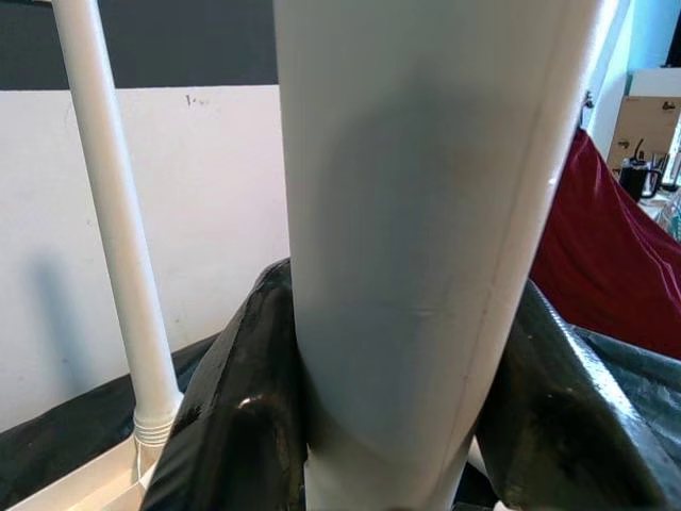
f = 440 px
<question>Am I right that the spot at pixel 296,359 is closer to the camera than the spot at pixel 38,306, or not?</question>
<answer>Yep.</answer>
